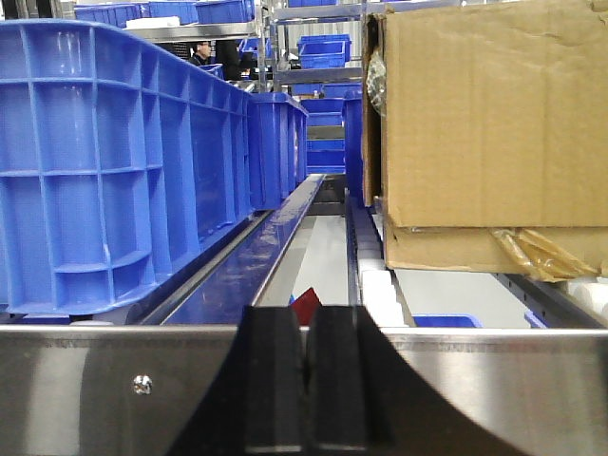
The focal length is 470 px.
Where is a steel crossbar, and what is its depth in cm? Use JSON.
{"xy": [115, 389], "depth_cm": 17.7}
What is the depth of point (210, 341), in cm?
19.5
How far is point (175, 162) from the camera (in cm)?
36.7
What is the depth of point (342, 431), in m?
0.07
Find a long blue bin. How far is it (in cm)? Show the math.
Pixel: (105, 161)
Opposite edges: (125, 32), (125, 305)
Span in the image = 305 - 32 = 273 px
Actual span: about 16.0 cm
Depth = focal length * actual span / span in the image = 470 * 16.0 / 273 = 27.5 cm
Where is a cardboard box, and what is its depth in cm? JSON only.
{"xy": [484, 114], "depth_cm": 33.5}
